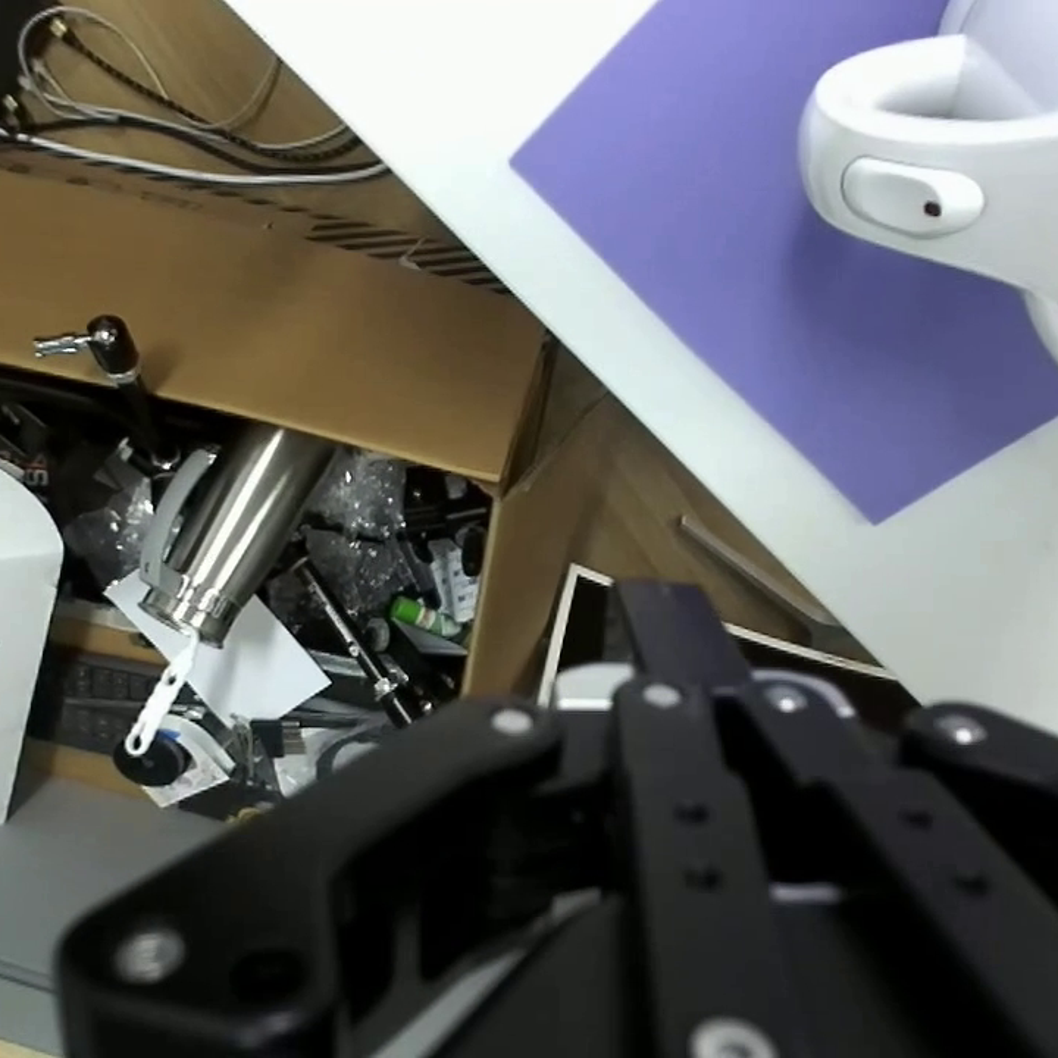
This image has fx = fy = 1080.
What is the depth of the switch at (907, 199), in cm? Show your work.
Actual span ~ 3.7 cm
Edge pixels: (843, 189), (980, 212)
Span in pixels = sqrt((980 - 843)**2 + (212 - 189)**2) = 139 px
Depth = focal length * actual span / span in pixels = 1080 * 3.7 / 139 = 28.7 cm
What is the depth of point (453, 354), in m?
0.964
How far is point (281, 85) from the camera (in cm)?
121.1
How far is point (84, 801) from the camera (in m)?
1.209
